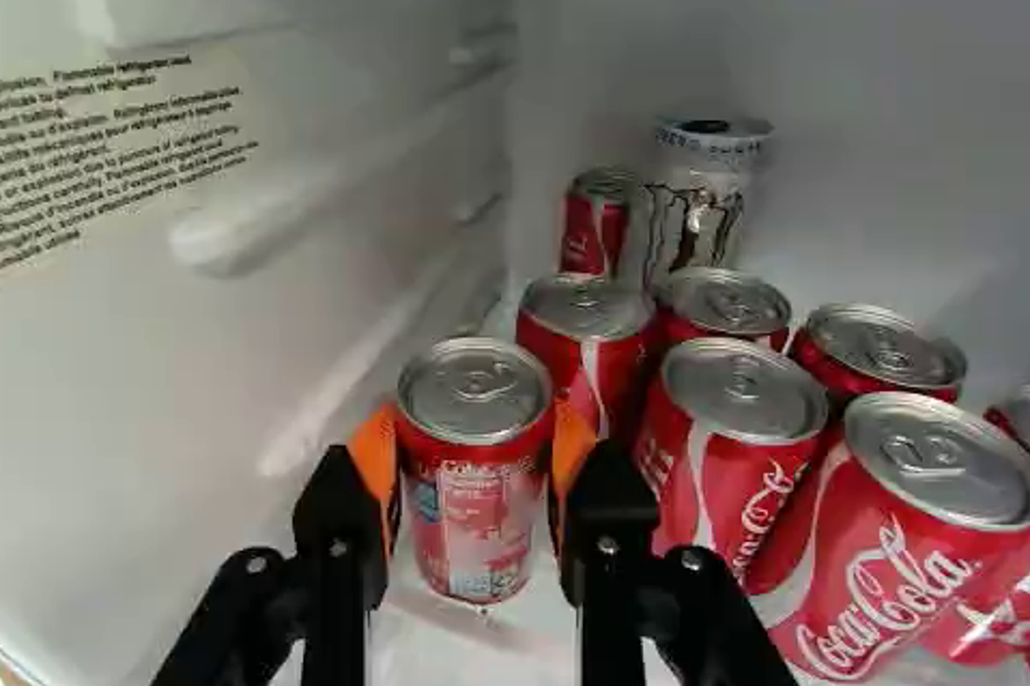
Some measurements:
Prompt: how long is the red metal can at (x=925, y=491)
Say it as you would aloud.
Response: Eleven centimetres

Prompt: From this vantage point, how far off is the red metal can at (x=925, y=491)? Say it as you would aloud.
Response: Fourteen centimetres

